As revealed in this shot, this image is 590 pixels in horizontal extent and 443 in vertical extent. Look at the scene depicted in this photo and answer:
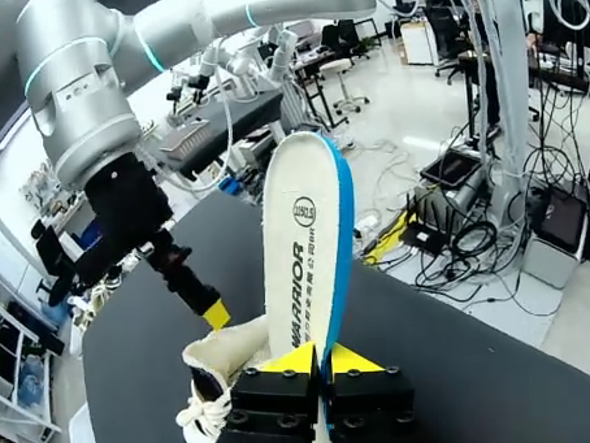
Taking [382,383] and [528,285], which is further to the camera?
[528,285]

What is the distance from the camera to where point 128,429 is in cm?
34.6

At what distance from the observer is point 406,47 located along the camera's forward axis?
310.7cm

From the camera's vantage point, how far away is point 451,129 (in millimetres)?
1871

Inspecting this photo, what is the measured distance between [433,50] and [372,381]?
399.2 centimetres

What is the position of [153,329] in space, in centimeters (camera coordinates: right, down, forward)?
(-31.0, 22.2, 50.3)

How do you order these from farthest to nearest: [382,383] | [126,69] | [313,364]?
1. [126,69]
2. [313,364]
3. [382,383]

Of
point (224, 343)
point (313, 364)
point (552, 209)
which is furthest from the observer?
point (552, 209)

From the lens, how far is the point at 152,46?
0.705ft

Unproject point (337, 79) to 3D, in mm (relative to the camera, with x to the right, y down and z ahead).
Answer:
(542, -2007, 3476)

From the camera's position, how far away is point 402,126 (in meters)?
2.146

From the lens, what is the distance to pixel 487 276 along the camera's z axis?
0.884 m

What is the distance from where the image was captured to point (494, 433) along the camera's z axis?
16.3 cm

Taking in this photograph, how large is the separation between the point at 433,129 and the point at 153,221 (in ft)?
7.429

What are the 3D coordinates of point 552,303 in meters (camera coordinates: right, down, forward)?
(0.972, 0.289, 0.660)

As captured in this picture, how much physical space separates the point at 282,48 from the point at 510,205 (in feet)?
5.230

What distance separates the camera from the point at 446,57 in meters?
2.517

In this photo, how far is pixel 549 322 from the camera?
24.61 inches

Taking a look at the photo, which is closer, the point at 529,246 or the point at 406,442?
the point at 406,442

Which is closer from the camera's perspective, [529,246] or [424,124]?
[529,246]

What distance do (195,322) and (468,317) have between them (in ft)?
1.476

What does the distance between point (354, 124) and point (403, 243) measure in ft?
5.456

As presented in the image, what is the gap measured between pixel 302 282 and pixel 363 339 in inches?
9.66
